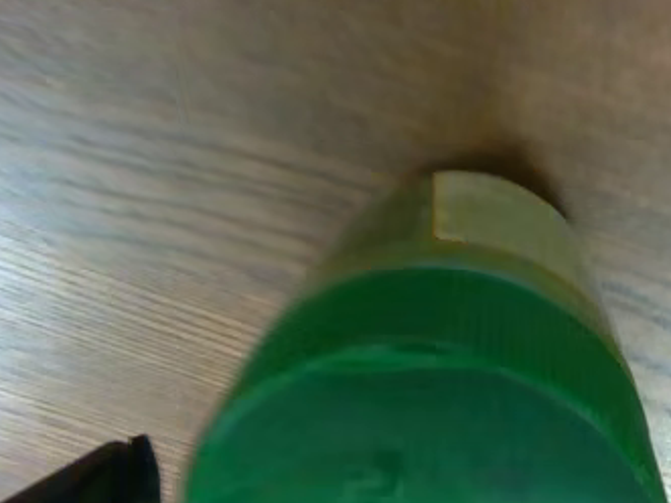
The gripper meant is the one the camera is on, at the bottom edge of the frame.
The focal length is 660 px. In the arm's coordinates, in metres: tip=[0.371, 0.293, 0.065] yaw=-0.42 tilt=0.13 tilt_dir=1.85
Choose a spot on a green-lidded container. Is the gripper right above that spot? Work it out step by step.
Green-lidded container: pixel (424, 475)
Going straight down, the gripper lands at: (428, 485)
Gap right in the picture ≈ 0.001 m
Gap up in the picture ≈ 0.012 m
Picture right, in the arm's axes = (cos(yaw), sin(yaw)) = (cos(-0.42), sin(-0.42)) = (0.913, -0.408)
Picture up, in the arm's axes = (-sin(yaw), cos(yaw)) = (0.408, 0.913)
Move = gap right * picture right + gap up * picture up = 0.001 * (0.913, -0.408) + 0.012 * (0.408, 0.913) = (0.006, 0.011) m
Goal = tip + move = (0.371, 0.293) + (0.006, 0.011) = (0.377, 0.304) m
Length of the move = sqrt(0.006^2 + 0.011^2) = 0.013 m
Lined up (within 0.02 m)? 0.013 < 0.02, so yes
